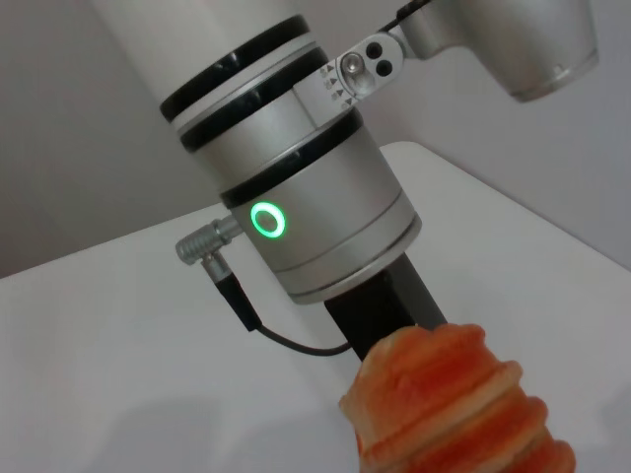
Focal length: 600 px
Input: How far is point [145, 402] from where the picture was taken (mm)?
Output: 472 mm
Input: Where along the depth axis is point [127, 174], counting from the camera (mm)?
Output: 876 mm
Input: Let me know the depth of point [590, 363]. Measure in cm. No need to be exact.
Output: 45 cm
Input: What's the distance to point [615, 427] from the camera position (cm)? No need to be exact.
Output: 41 cm
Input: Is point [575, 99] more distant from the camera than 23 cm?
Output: Yes
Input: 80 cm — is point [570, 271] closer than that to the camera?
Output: Yes
